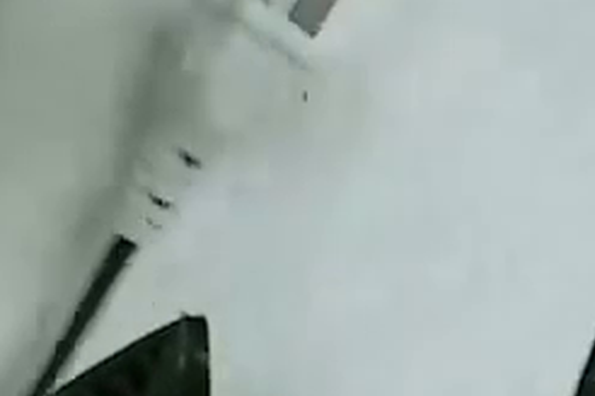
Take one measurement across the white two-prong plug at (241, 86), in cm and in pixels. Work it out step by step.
Actual span ≈ 1.9 cm
Edge pixels: (187, 46), (284, 118)
Apparent span = √((284 − 187)² + (118 − 46)²) = 121 px
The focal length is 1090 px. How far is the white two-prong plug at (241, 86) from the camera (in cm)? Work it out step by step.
Distance from the camera = focal length × actual span ÷ apparent span = 1090 × 1.9 ÷ 121 = 17.1 cm
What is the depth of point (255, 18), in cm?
16.8
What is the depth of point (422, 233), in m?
0.175
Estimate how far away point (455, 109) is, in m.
0.172
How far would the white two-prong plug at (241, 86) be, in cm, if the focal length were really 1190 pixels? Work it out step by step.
Distance from the camera = focal length × actual span ÷ apparent span = 1190 × 1.9 ÷ 121 = 18.7 cm
